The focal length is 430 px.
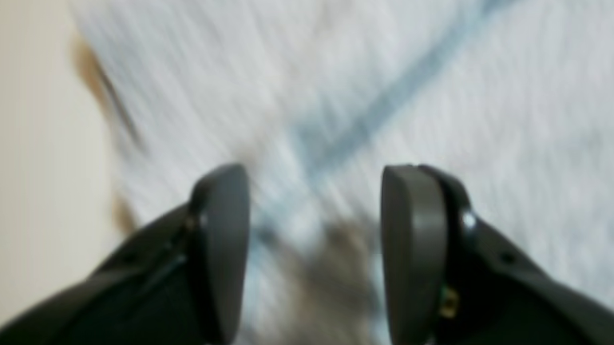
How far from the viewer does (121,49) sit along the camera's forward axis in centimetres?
17.4

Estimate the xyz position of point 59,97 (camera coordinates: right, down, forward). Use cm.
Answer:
(-10.0, -3.0, 18.4)

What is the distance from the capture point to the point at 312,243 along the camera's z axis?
132 millimetres

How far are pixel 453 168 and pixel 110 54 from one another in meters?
0.135

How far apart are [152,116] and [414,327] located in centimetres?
12.1

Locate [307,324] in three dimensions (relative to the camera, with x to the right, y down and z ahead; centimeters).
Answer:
(0.0, 4.6, 12.7)

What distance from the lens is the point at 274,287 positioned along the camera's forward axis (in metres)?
0.133

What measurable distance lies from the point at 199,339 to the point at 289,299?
0.040 m

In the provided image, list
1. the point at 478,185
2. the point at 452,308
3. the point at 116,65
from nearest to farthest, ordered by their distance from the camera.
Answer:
the point at 452,308 → the point at 478,185 → the point at 116,65

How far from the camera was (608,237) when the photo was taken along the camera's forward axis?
0.114m

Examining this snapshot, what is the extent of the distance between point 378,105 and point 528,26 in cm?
5.0

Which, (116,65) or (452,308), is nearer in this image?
(452,308)

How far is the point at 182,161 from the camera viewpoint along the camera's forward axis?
15.5 cm

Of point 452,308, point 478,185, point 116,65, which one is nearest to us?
point 452,308

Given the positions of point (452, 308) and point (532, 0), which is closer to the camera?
point (452, 308)

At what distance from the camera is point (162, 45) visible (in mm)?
170

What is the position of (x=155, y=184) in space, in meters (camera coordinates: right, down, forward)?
(-0.053, 0.004, 0.156)

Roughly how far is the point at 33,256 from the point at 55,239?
0.040 ft

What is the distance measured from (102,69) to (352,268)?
125mm

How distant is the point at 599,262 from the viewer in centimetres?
11.3

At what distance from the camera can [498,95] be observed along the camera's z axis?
5.10 inches

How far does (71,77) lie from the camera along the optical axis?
0.184 metres

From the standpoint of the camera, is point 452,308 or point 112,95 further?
point 112,95
